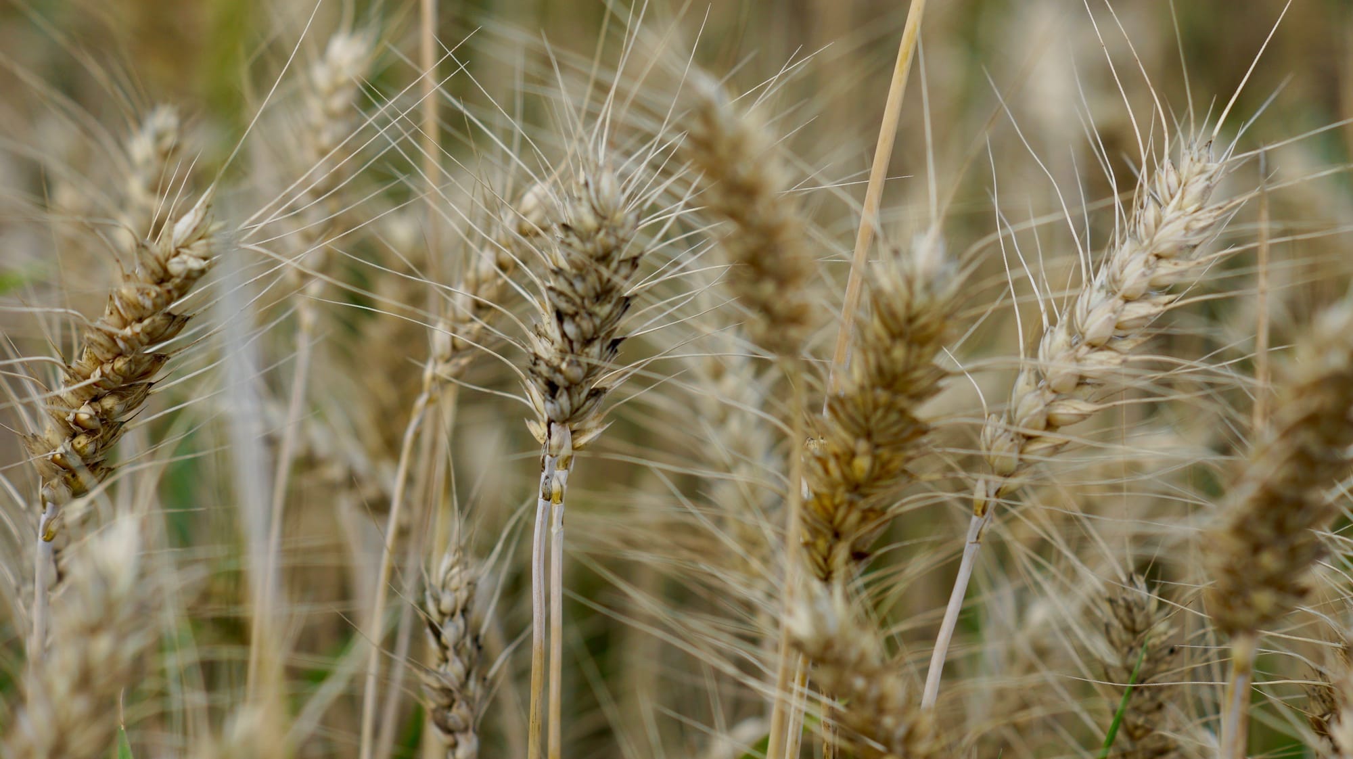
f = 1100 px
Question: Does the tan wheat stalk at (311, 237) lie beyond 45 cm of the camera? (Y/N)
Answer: N.

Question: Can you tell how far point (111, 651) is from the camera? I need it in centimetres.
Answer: From the viewpoint of this photo, point (111, 651) is 17.6 cm away.

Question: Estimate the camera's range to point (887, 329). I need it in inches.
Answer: Point (887, 329) sits 7.6 in from the camera.

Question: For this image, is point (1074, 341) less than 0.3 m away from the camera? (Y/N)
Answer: Y.

